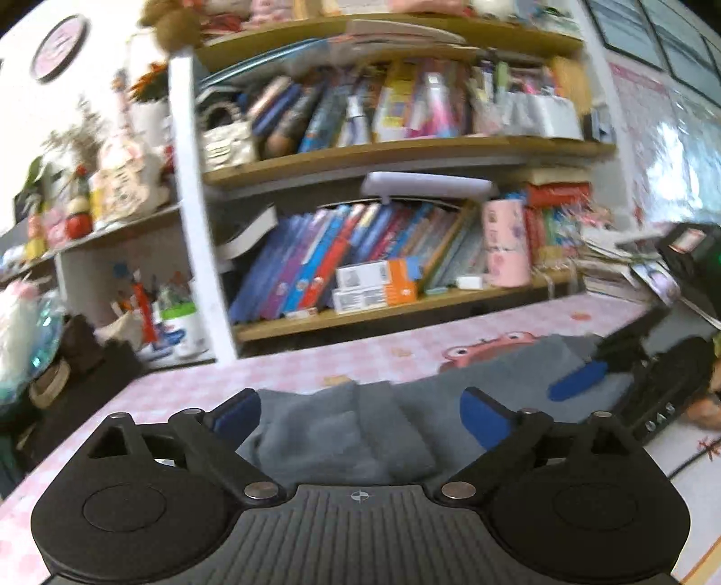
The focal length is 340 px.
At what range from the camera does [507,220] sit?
21.89 inches

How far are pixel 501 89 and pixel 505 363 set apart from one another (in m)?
0.53

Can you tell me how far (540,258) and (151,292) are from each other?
0.92 meters

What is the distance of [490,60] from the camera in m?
0.49

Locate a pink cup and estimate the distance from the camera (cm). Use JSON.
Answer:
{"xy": [504, 243], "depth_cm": 56.8}

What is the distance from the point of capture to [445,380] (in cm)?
31.6

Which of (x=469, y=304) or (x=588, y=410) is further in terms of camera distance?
(x=469, y=304)

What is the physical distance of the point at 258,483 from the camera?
0.06 metres

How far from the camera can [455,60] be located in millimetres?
559

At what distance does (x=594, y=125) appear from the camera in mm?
534

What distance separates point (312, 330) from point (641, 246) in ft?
2.17

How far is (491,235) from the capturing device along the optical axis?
1.920ft

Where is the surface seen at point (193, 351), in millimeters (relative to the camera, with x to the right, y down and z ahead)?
(-332, 79, 606)

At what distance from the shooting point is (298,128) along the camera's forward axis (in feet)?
1.87

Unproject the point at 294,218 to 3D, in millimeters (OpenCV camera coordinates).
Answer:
(-126, -176, 614)

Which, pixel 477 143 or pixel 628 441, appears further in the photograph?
pixel 477 143

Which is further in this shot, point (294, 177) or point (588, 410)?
point (294, 177)

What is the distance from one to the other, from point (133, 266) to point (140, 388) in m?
0.47
